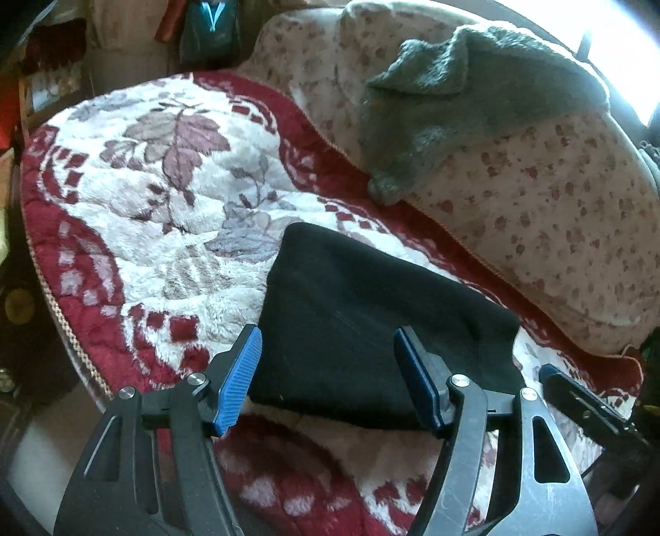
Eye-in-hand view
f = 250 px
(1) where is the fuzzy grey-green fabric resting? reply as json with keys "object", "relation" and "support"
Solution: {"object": "fuzzy grey-green fabric", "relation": "on", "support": "cushioned surface with a small reddish print"}
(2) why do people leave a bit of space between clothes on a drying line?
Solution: so air can dry them faster
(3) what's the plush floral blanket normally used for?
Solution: it's normally used to keep people warm or to cover a bed or sofa.
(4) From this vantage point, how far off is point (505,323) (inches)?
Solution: 7.6 inches
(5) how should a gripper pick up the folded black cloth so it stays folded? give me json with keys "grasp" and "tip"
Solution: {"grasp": "pinch all the layers together along a folded edge", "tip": "lift slowly and keep it level so the layers don't slip open"}
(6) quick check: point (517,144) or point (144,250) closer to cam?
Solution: point (144,250)
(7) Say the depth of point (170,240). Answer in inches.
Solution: 9.8 inches
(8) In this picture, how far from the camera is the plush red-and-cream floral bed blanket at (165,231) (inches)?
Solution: 9.7 inches
